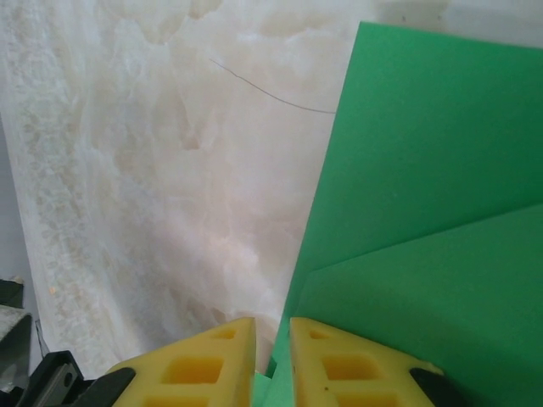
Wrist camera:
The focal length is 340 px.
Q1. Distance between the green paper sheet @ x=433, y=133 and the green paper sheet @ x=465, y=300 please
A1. Estimated: 3.1 cm.

